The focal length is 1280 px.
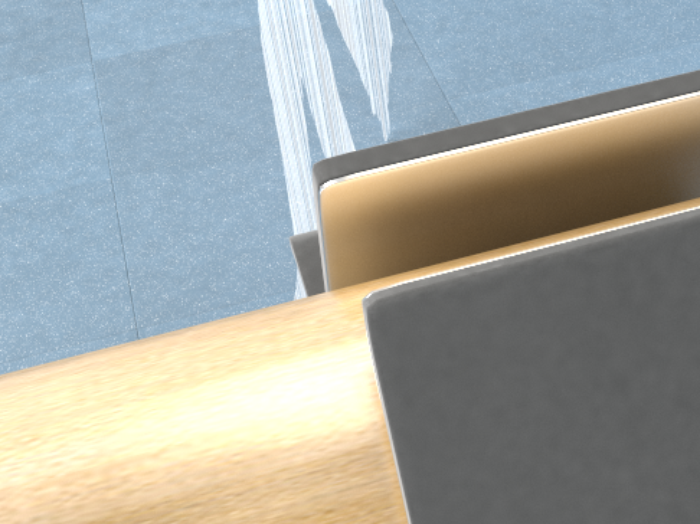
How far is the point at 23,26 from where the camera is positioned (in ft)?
10.8

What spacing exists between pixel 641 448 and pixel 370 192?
339mm

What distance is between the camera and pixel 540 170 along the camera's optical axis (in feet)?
4.04

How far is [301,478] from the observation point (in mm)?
1117

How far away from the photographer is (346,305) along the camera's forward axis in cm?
117

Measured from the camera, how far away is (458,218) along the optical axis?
1271 millimetres

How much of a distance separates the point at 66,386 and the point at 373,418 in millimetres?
270

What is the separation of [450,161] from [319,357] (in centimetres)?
22

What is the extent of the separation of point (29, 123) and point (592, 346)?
2.14m

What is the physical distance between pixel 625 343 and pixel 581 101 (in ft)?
0.83

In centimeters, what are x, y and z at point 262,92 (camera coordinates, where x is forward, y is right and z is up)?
(293, -19, 38)

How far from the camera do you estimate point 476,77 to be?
287cm

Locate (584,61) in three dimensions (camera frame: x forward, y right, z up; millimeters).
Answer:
(2866, 528, 453)

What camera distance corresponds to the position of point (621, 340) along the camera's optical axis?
1054mm

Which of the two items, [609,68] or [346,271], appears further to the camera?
[609,68]

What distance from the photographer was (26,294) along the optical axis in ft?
8.18

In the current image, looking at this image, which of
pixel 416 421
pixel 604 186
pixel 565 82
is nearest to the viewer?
pixel 416 421

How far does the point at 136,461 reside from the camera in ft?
3.60

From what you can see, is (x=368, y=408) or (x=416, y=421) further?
(x=368, y=408)

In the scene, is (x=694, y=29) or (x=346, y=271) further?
(x=694, y=29)

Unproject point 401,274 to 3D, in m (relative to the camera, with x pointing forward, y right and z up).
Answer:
(1.22, 0.05, -0.01)

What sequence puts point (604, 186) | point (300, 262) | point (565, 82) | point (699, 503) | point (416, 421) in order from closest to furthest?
point (416, 421), point (699, 503), point (604, 186), point (300, 262), point (565, 82)

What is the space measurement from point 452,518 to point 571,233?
31cm
